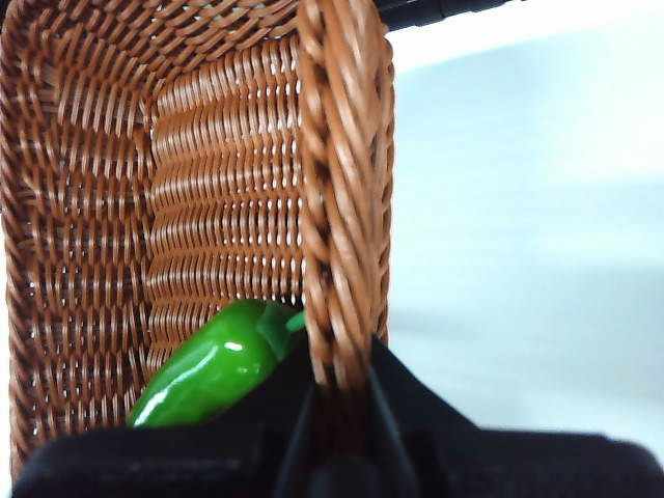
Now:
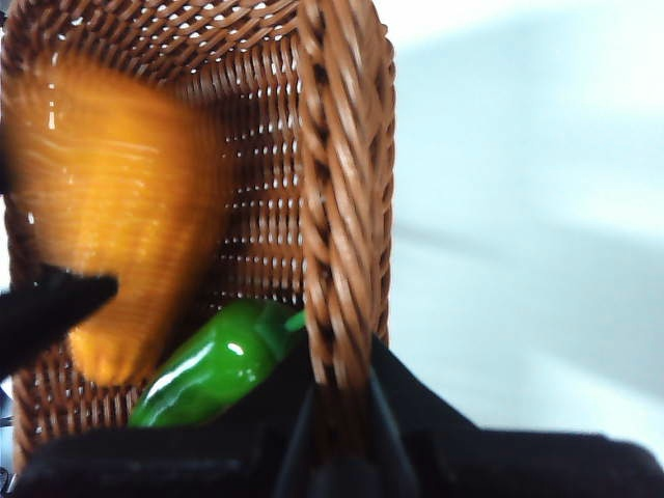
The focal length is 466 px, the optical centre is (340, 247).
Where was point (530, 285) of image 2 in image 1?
hidden
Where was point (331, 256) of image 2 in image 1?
moved
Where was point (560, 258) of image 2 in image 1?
hidden
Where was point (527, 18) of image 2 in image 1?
hidden
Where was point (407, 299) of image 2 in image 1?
hidden
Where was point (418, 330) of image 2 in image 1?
hidden
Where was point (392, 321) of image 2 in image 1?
hidden
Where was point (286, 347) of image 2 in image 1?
moved
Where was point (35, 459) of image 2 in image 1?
on the gripper
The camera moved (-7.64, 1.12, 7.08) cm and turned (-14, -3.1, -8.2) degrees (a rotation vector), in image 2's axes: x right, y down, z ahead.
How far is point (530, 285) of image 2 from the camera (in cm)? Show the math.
Match in image 1: hidden, so can't triangulate
Depth by eye ~ 25.3 cm
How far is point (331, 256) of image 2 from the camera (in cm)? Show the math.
Match in image 1: it moved, so can't triangulate
Depth by eye ~ 10.1 cm
